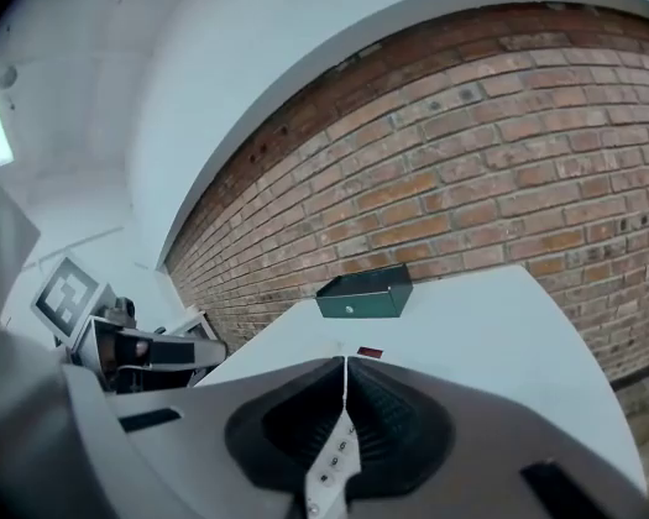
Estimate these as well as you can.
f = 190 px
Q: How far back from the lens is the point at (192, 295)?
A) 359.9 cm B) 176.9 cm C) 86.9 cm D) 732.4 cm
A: B
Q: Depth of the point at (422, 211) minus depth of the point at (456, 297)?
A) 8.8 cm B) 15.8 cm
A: A
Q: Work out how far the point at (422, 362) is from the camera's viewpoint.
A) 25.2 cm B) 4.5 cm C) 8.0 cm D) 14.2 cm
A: A
